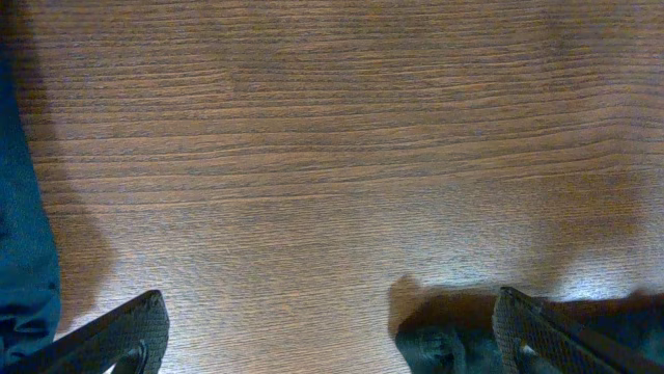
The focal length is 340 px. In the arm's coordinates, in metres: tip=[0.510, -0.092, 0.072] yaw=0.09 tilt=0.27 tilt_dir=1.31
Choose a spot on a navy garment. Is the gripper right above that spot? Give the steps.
Navy garment: at (28, 255)
Going straight down, the gripper lands at: (316, 221)
Error right in the image ≈ -0.127 m
Error up in the image ≈ -0.008 m
Image right, in the arm's axes = (cos(yaw), sin(yaw)) = (cos(0.09), sin(0.09)) = (0.996, 0.090)
Image up, in the arm's axes = (-sin(yaw), cos(yaw)) = (-0.090, 0.996)
Move = error right × image right + error up × image up = -0.127 × (0.996, 0.090) + (-0.008) × (-0.090, 0.996) = (-0.126, -0.019) m
Target = tip + move = (0.510, -0.092) + (-0.126, -0.019) = (0.384, -0.111) m
Distance to move = √((-0.126)² + (-0.019)²) = 0.127 m
Lined up (within 0.02 m)? 0.127 ≥ 0.02, so no
